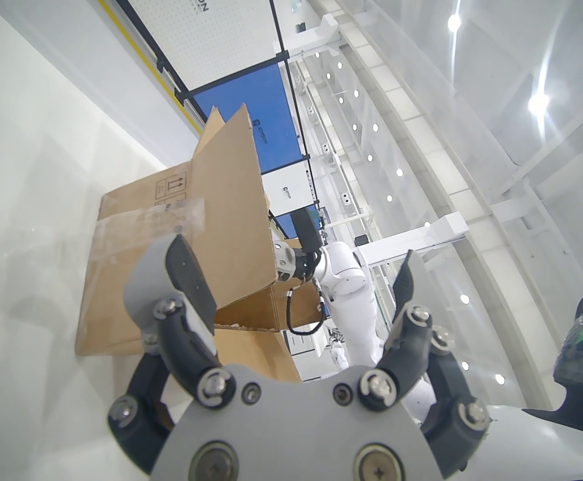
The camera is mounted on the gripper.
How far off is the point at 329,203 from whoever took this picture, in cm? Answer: 650.0 cm
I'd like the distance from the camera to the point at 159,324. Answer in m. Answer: 0.073 m
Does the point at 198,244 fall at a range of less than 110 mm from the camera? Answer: No
